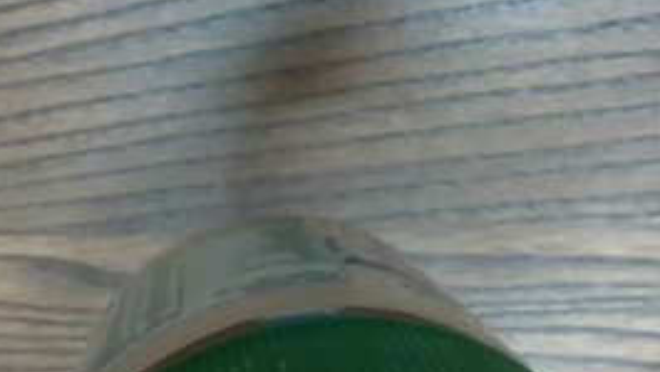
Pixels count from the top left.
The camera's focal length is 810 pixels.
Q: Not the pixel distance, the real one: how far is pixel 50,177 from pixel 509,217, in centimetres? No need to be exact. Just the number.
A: 13
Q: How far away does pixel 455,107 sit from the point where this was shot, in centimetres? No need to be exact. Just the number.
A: 22
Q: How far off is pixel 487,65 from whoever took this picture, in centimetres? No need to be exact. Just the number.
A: 22
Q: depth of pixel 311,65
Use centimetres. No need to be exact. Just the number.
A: 22
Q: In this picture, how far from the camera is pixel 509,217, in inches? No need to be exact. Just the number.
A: 9
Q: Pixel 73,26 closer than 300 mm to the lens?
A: yes
